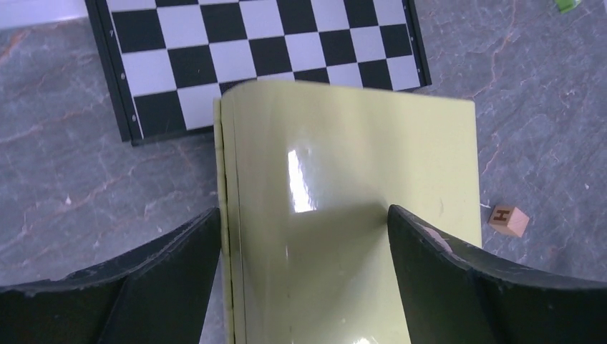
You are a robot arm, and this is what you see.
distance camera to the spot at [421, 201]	0.162 metres
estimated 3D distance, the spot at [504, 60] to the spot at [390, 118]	0.387 metres
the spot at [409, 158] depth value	0.159 metres
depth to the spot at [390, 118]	0.155 metres
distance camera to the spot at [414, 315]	0.109 metres
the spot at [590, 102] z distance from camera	0.487 metres
